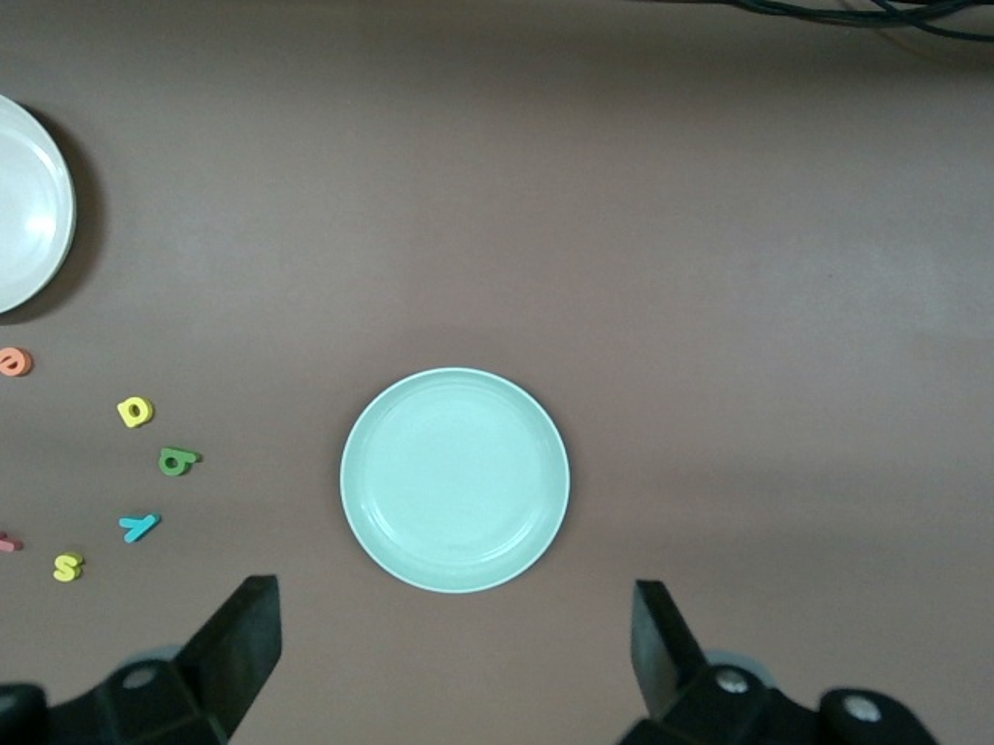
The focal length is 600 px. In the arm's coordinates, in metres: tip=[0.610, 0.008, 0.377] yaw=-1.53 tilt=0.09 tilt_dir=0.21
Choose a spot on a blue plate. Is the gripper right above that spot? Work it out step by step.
Blue plate: at (454, 461)
Spot straight below the gripper: (491, 429)
Offset right in the picture ≈ -0.034 m
Offset up in the picture ≈ -0.029 m
Picture right, in the arm's axes = (cos(yaw), sin(yaw)) = (cos(-1.53), sin(-1.53)) = (0.041, -0.999)
Picture up, in the arm's axes = (-sin(yaw), cos(yaw)) = (0.999, 0.041)
Move = offset right · picture right + offset up · picture up = -0.034 · (0.041, -0.999) + (-0.029) · (0.999, 0.041) = (-0.030, 0.033) m
New position = tip + move = (0.610, 0.008) + (-0.030, 0.033) = (0.580, 0.041) m
Distance to move = √((-0.030)² + 0.033²) = 0.045 m
Lined up (within 0.02 m)? 0.045 ≥ 0.02, so no
